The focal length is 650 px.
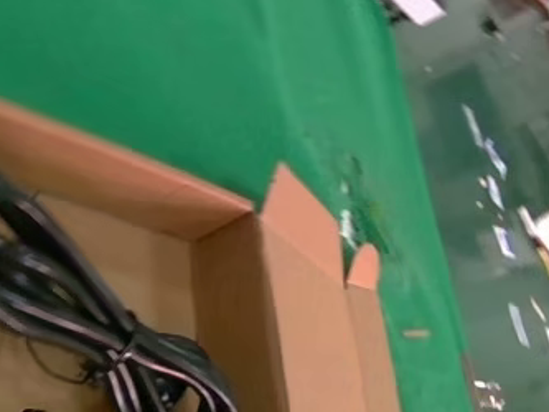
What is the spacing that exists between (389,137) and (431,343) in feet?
0.723

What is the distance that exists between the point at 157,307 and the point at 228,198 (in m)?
0.069

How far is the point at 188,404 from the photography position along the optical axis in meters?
0.327

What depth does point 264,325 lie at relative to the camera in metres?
0.341

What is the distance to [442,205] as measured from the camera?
2.868m

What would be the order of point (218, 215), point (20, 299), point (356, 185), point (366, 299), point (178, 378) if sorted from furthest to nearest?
point (356, 185), point (366, 299), point (218, 215), point (178, 378), point (20, 299)

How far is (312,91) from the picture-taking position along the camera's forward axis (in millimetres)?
592

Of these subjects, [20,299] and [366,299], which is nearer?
[20,299]

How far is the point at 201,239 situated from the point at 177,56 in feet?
0.465

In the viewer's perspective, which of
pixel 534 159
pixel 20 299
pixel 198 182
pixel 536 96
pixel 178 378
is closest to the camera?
pixel 20 299

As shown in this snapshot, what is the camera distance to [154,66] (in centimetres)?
41.9

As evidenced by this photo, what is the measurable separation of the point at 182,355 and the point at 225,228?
0.339ft

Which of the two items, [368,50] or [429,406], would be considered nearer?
[429,406]

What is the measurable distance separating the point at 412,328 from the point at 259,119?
232mm

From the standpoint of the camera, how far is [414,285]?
61.3cm

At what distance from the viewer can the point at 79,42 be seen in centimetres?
37.2

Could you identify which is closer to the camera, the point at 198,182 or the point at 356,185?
the point at 198,182

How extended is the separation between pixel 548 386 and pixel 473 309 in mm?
662

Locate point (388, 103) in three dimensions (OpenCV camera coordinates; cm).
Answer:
(12.8, -11.7, 73.1)

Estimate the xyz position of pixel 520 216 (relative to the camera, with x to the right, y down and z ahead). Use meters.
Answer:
(1.358, 0.054, 3.663)

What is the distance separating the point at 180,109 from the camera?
1.402 ft

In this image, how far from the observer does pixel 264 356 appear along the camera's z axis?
336mm

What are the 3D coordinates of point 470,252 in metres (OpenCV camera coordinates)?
(0.857, 0.201, 2.905)
